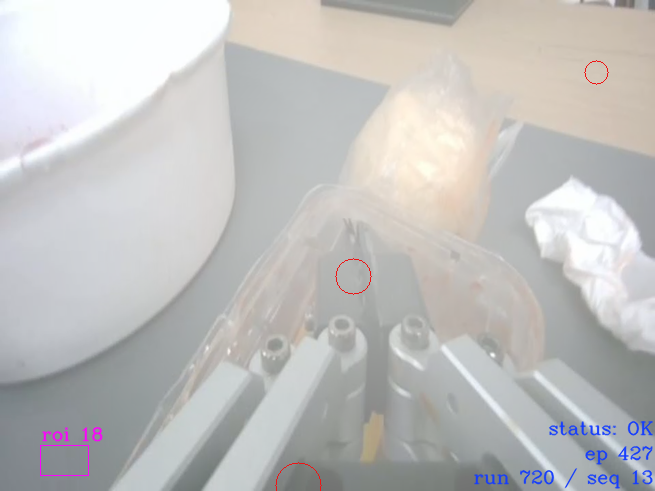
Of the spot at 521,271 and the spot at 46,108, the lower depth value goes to the spot at 521,271.
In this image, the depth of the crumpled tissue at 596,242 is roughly 16.4 cm.
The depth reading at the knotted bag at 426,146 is 16.5 cm.
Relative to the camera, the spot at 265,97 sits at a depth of 32.3 cm.
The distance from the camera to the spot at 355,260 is 12.3 cm.
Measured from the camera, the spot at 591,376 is 14.4 cm away.
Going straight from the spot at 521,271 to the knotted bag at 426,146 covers 7.6 cm.
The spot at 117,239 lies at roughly 13.8 cm from the camera.
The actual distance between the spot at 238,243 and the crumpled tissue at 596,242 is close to 19.8 cm.
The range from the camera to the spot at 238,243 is 21.4 cm.
